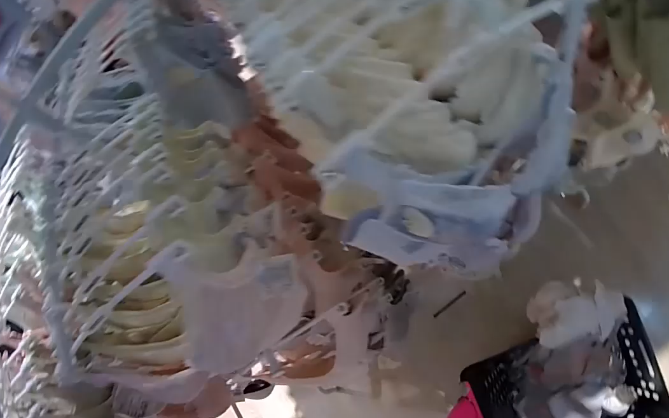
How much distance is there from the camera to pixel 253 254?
42.6cm

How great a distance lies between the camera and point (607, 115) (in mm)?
600

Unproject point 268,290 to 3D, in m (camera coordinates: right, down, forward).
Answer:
(-0.078, 0.091, 0.438)

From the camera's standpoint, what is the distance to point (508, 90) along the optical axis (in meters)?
0.35

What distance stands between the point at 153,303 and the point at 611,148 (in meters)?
0.82

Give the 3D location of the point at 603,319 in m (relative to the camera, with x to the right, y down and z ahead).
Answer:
(0.584, 0.247, 0.690)

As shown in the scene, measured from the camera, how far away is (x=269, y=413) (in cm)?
146.8

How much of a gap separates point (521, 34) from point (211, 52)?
49.5cm

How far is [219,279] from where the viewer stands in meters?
0.37

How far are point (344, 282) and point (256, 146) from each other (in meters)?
0.37

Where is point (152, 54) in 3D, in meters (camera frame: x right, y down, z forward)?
(-0.298, -0.235, 0.531)

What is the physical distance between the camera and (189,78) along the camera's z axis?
56.9cm

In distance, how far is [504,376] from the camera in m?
1.03

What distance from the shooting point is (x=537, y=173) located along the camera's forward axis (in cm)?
34.7

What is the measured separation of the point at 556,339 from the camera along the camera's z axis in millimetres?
709
